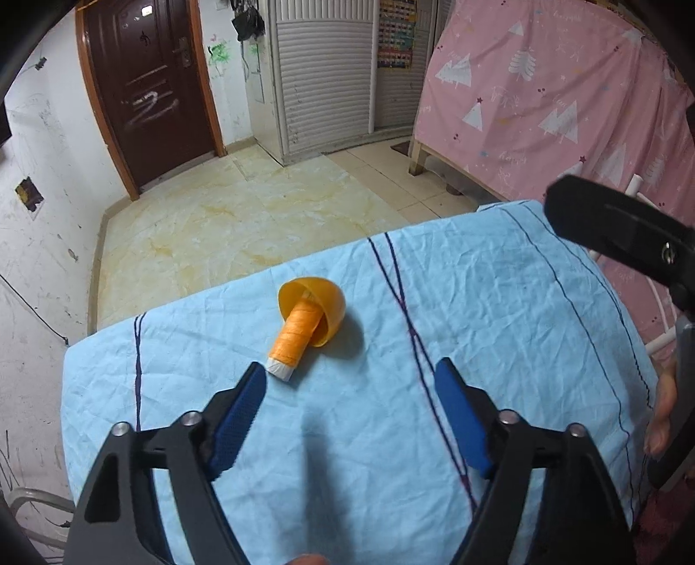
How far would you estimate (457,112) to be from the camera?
3.474 feet

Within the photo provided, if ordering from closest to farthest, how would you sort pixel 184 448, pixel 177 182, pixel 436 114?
pixel 184 448, pixel 436 114, pixel 177 182

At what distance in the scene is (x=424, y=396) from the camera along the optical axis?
0.476 ft

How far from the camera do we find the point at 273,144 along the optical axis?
1581mm

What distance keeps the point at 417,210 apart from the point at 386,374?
4.536ft

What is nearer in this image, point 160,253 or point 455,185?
point 160,253

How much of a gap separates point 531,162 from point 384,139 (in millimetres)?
1302

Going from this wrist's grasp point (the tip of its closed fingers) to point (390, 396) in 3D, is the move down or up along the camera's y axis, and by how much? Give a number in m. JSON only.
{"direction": "down", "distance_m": 0.023}

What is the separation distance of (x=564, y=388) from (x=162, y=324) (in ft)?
0.995

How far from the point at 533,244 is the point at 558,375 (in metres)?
0.133

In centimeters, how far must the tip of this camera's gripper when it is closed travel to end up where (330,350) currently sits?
3.2

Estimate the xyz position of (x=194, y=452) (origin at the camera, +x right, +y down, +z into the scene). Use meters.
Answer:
(-0.043, 0.043, 0.055)

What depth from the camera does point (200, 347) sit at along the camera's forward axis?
0.512ft

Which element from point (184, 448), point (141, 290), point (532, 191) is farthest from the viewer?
point (141, 290)

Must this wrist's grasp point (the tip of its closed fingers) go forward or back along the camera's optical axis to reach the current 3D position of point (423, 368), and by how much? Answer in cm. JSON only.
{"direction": "forward", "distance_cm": 2.5}

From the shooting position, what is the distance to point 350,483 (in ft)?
0.384

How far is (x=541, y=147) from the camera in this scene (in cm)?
83.1

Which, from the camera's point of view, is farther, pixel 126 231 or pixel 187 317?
pixel 126 231

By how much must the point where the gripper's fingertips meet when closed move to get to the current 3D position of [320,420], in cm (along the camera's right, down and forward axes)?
(-1.6, 3.4, 0.6)

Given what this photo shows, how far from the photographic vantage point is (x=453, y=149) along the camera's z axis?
1.209 m

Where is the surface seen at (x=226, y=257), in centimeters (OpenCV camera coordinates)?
(-58.8, -18.8, 117.3)

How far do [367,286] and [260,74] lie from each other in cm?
174.9

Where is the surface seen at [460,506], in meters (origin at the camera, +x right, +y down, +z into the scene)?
(0.063, 0.119, 0.106)

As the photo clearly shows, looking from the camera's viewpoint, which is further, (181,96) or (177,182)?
(177,182)

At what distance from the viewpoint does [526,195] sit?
1.002 metres

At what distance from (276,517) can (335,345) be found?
0.111 metres

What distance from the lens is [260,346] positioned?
160 mm
